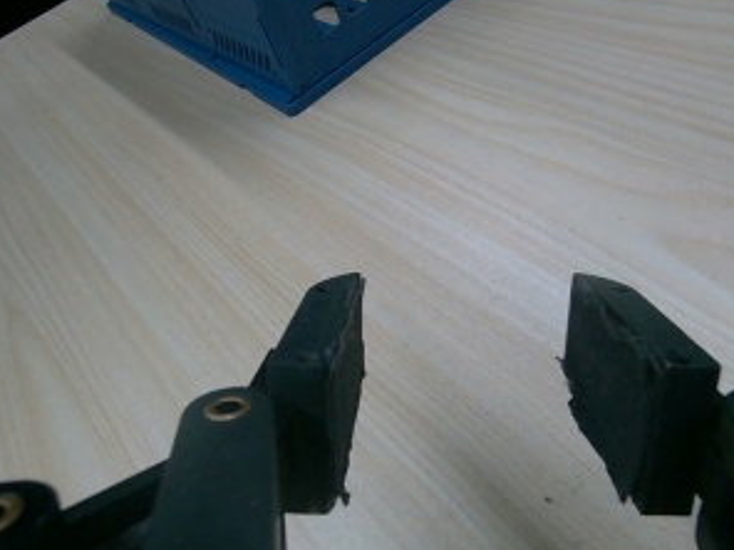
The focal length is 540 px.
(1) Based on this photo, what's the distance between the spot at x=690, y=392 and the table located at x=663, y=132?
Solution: about 6.1 inches
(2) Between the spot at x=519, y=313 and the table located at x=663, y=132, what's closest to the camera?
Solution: the spot at x=519, y=313
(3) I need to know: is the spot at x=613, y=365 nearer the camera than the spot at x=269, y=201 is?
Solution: yes
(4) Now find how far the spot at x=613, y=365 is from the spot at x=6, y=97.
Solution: about 16.6 inches
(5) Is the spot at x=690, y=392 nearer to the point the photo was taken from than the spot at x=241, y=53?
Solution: yes
